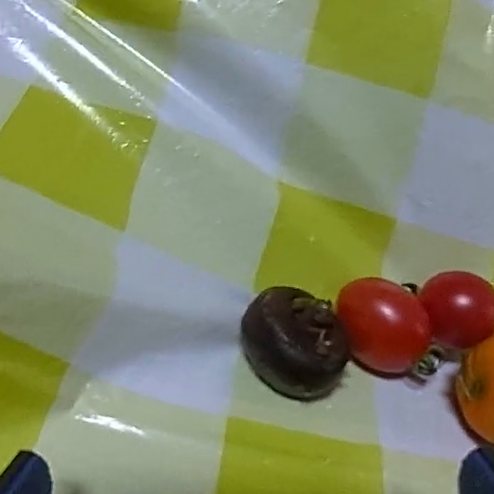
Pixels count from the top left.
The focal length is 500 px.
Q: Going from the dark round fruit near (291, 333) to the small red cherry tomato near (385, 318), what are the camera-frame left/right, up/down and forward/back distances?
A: Right 0.036 metres, then up 0.005 metres, then forward 0.013 metres
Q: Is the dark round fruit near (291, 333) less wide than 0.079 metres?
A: Yep
